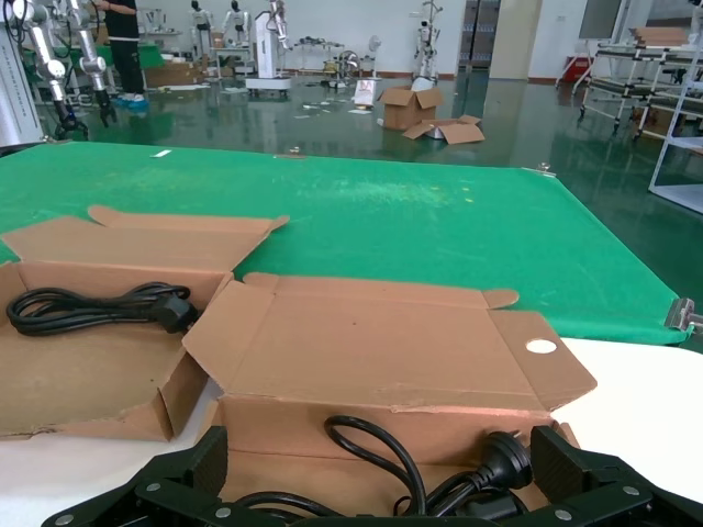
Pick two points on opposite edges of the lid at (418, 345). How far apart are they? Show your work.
Physical size: about 31.5 cm
Edges: (188, 333), (570, 353)
Size in pixels = sqrt((570 - 188)^2 + (353 - 333)^2) = 383 px
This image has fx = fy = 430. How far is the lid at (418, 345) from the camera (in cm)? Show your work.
Distance = focal length * physical size / size in pixels = 430 * 31.5 / 383 = 35.4 cm
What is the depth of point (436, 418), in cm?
30.2
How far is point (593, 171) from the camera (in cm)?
286.9
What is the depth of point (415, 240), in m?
0.61
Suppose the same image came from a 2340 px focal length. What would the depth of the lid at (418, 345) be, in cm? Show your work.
Distance = focal length * physical size / size in pixels = 2340 * 31.5 / 383 = 192.5 cm
